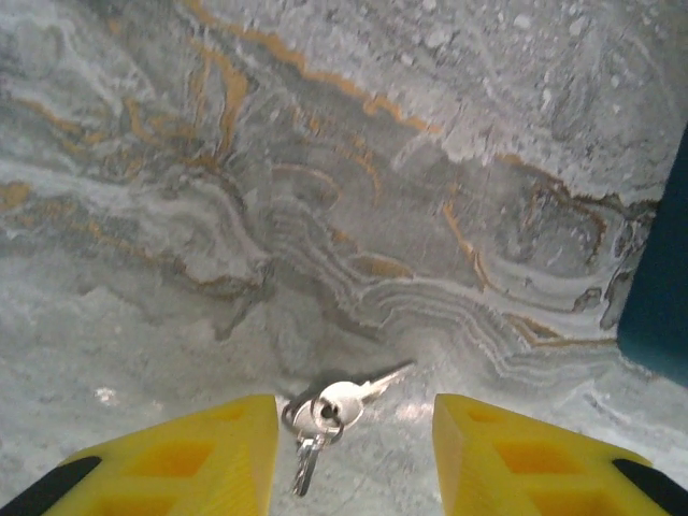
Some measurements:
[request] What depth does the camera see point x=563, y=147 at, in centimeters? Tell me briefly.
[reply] The camera is 11.1 cm from point x=563, y=147.
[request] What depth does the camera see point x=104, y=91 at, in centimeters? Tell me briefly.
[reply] The camera is 8.5 cm from point x=104, y=91.
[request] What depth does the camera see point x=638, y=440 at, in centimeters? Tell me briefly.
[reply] The camera is 14.0 cm from point x=638, y=440.
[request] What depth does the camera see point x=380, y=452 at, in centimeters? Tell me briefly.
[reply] The camera is 11.7 cm from point x=380, y=452.
